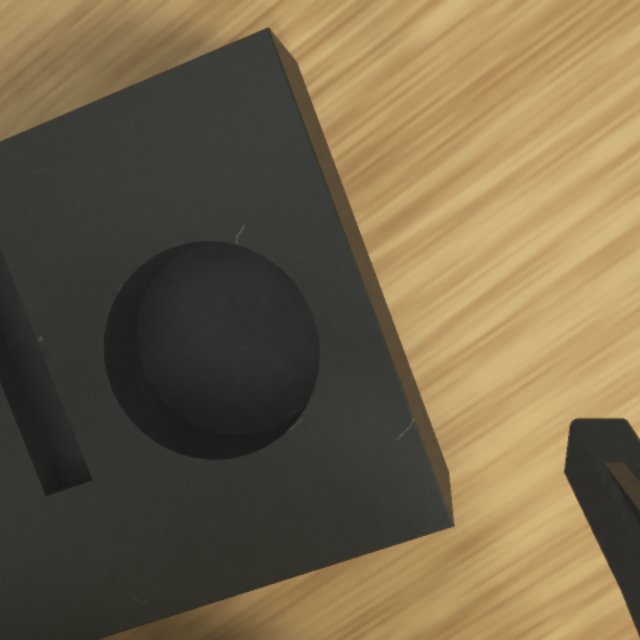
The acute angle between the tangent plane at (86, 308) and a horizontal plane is 0 degrees.
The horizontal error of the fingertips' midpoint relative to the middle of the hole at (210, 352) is 1.8 centimetres.
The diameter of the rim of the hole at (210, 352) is 4.3 centimetres.
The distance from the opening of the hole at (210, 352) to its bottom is 2.1 centimetres.
